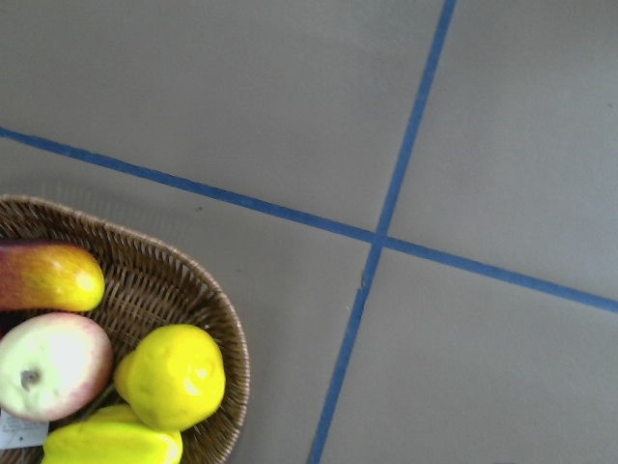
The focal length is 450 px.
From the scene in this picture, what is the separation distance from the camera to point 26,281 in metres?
0.33

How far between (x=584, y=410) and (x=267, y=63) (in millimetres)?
407

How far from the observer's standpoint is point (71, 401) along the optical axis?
0.32 meters

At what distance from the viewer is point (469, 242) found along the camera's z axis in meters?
0.39

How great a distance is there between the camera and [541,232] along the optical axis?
0.39 metres

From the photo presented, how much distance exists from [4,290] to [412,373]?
33.1 centimetres

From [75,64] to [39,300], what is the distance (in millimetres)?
214

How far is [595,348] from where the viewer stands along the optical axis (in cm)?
38.0

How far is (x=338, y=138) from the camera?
1.289 feet

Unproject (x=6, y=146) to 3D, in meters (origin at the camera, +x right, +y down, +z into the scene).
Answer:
(-0.274, -0.076, 0.401)

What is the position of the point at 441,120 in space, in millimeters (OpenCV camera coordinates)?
(115, -96, 391)

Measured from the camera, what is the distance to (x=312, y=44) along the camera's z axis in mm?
397

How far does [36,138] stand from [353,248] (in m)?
0.30

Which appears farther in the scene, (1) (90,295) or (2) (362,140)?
(2) (362,140)

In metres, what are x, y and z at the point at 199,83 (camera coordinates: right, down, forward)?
(-0.099, -0.131, 0.399)

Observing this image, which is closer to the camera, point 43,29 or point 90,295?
point 90,295

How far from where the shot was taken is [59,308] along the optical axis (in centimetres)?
34.6

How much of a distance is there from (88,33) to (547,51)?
1.347 feet

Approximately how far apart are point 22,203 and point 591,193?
1.548 ft

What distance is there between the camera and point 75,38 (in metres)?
0.40
